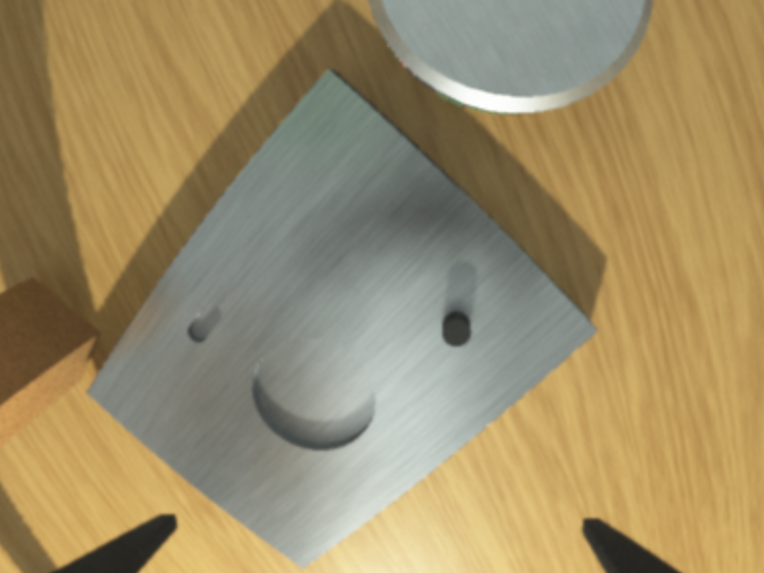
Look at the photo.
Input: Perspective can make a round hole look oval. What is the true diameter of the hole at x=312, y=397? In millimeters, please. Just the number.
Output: 49
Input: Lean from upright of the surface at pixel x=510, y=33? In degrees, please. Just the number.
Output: 90
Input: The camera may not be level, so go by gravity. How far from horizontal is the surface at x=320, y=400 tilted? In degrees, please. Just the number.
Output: 0
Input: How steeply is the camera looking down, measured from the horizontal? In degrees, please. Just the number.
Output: 72
